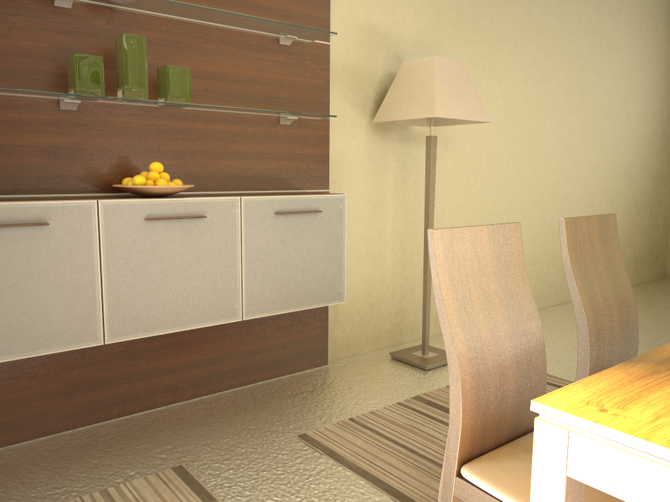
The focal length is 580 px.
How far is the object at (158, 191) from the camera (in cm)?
249.6
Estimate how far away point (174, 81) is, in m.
2.490
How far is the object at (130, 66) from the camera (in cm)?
240.3
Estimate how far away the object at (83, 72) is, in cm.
230.6
